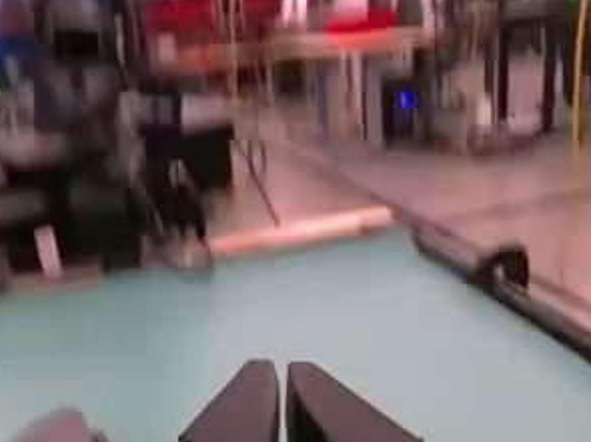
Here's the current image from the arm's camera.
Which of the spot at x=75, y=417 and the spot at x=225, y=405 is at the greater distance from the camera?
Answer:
the spot at x=75, y=417
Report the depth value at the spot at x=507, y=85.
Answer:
approx. 15.2 feet
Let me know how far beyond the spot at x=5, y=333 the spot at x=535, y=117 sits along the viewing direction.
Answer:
approx. 13.4 feet
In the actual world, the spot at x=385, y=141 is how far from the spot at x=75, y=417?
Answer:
approx. 14.6 feet
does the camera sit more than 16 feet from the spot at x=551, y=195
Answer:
no
